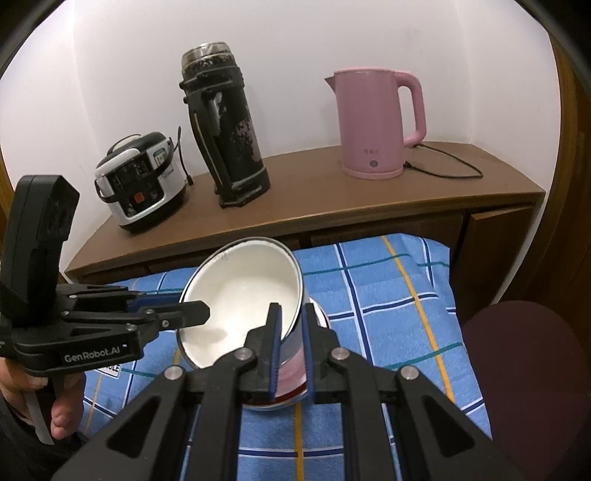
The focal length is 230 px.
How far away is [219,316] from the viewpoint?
0.178 metres

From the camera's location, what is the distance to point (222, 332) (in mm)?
171

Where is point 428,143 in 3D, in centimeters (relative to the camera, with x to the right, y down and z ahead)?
(47.7, -37.3, 59.7)

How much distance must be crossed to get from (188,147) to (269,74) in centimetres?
35.0

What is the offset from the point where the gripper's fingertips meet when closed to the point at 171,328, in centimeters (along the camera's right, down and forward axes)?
(-8.1, 1.6, 0.4)

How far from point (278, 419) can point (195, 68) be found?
0.514m

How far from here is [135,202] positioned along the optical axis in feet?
1.332

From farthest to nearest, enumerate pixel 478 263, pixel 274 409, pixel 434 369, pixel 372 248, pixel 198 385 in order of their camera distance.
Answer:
pixel 478 263, pixel 372 248, pixel 434 369, pixel 274 409, pixel 198 385

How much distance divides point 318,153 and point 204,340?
1.964 ft

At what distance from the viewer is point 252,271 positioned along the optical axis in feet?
0.599

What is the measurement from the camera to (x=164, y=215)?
19.14 inches

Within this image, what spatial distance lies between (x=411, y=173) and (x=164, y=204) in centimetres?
55.8

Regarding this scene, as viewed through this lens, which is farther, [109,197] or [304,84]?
[304,84]

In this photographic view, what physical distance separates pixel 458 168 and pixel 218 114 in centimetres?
56.0

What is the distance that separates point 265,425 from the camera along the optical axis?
7.00 inches

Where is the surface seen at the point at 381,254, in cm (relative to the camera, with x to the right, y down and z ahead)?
(14.2, 0.3, 32.6)

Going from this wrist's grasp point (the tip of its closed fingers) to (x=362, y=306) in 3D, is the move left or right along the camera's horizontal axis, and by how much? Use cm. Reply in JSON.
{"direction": "right", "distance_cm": 9.1}

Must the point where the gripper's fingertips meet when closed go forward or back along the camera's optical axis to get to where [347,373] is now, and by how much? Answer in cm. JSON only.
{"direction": "back", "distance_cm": 6.0}

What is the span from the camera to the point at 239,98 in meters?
0.334

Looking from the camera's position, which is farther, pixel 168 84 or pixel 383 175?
pixel 168 84

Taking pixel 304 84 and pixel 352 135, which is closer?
pixel 352 135

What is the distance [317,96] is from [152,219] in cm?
56.8

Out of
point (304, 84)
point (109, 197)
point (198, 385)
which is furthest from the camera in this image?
point (304, 84)

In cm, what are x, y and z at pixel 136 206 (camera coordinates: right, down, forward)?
(-33.8, -10.2, 41.2)

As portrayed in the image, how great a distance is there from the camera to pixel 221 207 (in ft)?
1.460

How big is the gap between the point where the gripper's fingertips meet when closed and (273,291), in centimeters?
4.6

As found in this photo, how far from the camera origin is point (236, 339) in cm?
16.8
